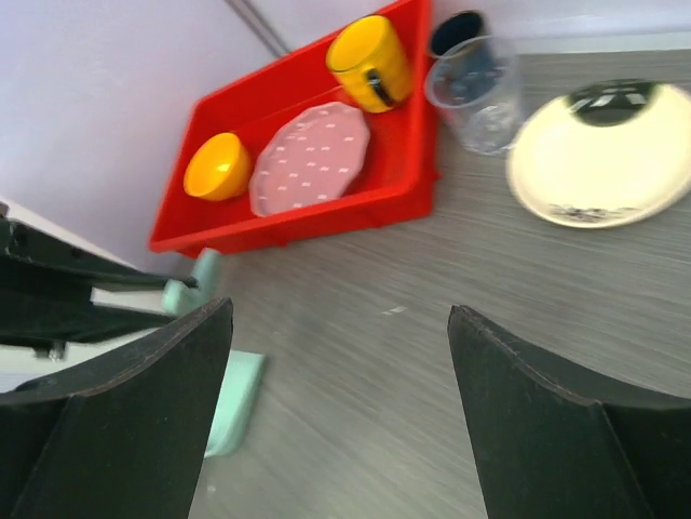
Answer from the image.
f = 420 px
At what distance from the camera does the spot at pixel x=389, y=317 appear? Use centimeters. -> 43.6
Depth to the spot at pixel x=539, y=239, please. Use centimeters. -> 38.1
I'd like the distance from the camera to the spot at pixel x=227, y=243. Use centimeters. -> 57.4
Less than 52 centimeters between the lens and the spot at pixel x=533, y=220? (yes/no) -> Yes
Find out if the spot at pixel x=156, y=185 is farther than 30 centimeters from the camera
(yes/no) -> Yes
